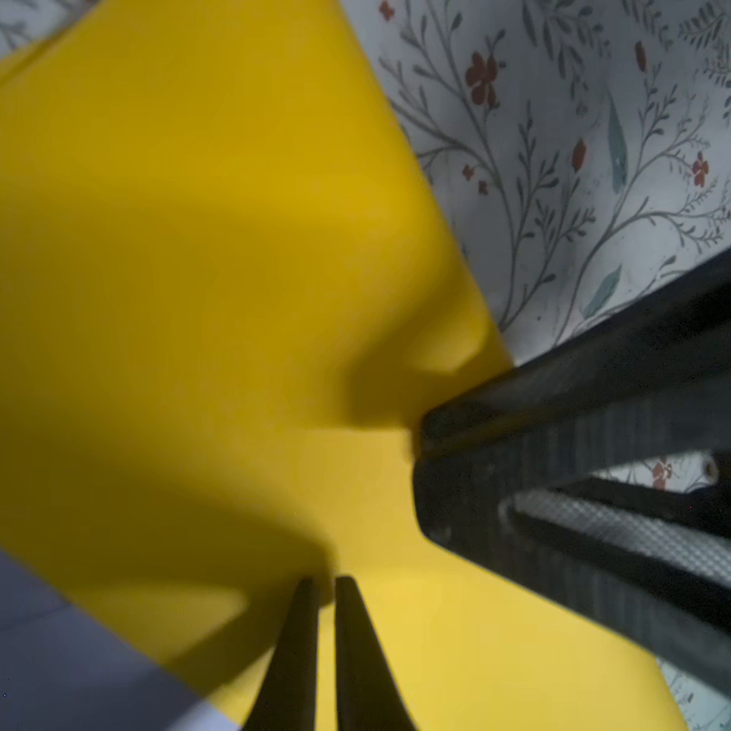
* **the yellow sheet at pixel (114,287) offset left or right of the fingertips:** left by 3.6 cm
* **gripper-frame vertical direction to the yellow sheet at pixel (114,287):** up
